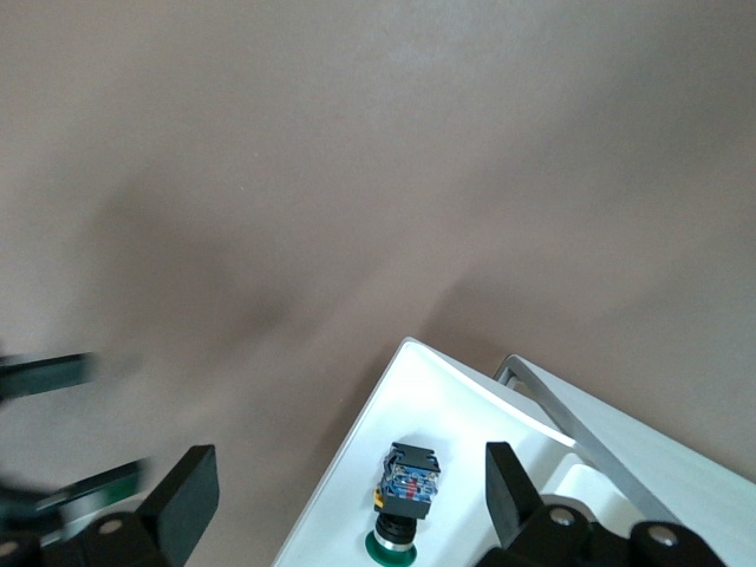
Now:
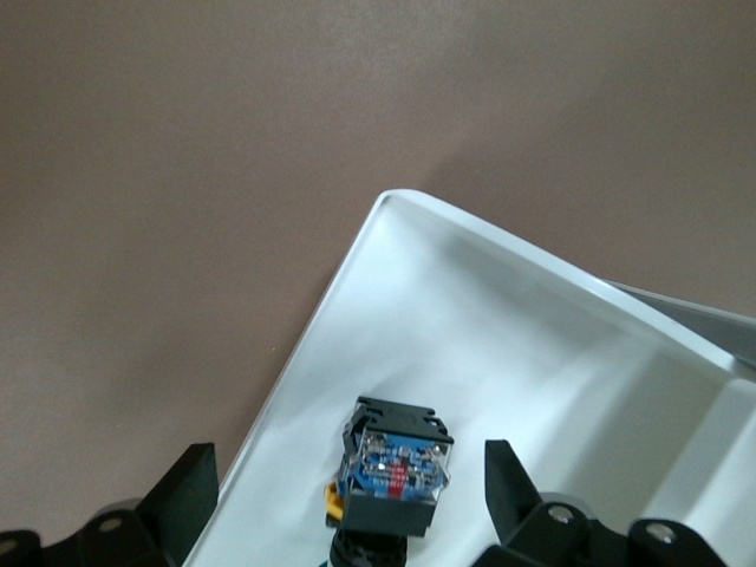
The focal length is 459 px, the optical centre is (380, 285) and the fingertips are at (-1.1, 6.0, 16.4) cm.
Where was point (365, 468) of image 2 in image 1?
[394, 482]
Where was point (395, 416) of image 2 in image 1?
[411, 455]
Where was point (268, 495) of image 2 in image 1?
[339, 490]
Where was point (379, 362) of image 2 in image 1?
[404, 425]
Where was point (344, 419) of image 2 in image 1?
[384, 454]
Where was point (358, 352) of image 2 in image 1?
[393, 420]
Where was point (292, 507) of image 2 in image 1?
[355, 499]
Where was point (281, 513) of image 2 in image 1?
[349, 502]
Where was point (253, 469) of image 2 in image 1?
[335, 477]
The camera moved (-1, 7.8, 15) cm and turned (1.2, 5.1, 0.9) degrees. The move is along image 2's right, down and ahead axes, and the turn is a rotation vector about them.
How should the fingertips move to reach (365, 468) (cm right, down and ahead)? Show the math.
Same point in image 1: (394, 482)
Lens distortion: small, but the point shifts too little to triangulate reliably
Estimated depth ≈ 16.6 cm
Right of the camera = (x - centre x) * depth / focal length = (365 - 380) * 16.6 / 459 = -0.5 cm
Down from the camera = (y - centre y) * depth / focal length = (468 - 285) * 16.6 / 459 = 6.6 cm
Offset = (right, down, depth) - fingertips = (-0.5, 6.6, 16.6) - (-1.1, 6.0, 16.4) = (0.6, 0.6, 0.2) cm
Between the fingers? yes
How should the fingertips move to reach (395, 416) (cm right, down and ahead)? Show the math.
Same point in image 1: (411, 455)
Lens distortion: small
With the camera's turn undone = (411, 455) rotated by (-1.2, -5.1, -0.9) degrees = (373, 465)
Disparity in y = 465 - 416 = 49 px
Pixels from centre = 465 - 285 = 180 px
Depth = (focal length * move down - pixels from centre * move ahead) / disparity = (459 * 7.8 - 180 * 15) / 49 = (3580.2 - 2700) / 49 = 880.2 / 49 = 18.0 cm
Right of the camera = (x - centre x) * depth / focal length = (395 - 380) * 18.0 / 459 = 0.6 cm
Down from the camera = (y - centre y) * depth / focal length = (416 - 285) * 18.0 / 459 = 5.1 cm
Offset = (right, down, depth) - fingertips = (0.6, 5.1, 18.0) - (-1.1, 6.0, 16.4) = (1.7, -0.9, 1.6) cm
Between the fingers? no
